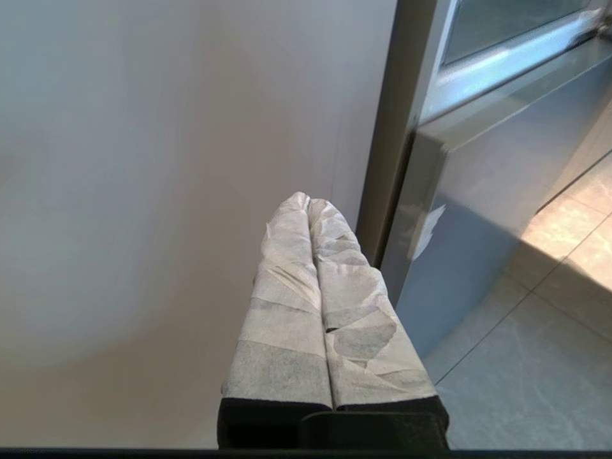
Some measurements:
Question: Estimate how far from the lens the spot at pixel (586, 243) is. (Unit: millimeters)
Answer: 1584 millimeters.

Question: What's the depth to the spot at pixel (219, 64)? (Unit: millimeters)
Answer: 324 millimeters.

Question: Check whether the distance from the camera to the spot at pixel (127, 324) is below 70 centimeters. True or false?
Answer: True.

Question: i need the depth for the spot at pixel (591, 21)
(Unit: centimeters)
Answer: 78.4 centimeters.

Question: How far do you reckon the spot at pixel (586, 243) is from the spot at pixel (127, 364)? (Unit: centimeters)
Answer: 165.9 centimeters.

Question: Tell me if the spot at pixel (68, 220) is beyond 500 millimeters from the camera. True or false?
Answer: False.

